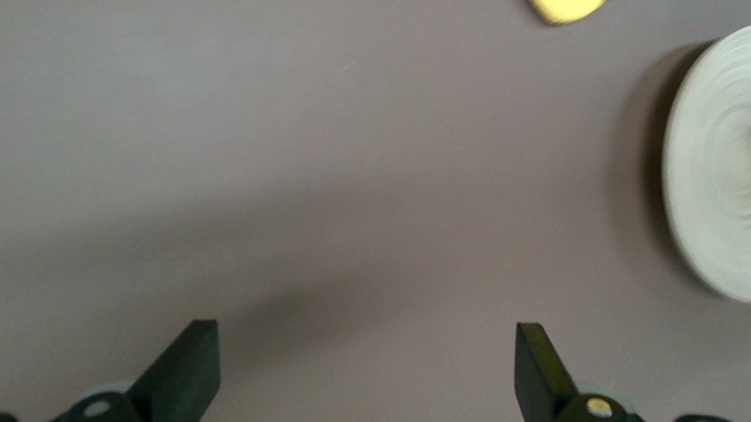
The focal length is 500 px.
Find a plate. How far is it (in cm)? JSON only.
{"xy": [750, 79], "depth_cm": 55.0}
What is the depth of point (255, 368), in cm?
37.1
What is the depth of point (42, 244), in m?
0.318
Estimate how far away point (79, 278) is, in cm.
32.7
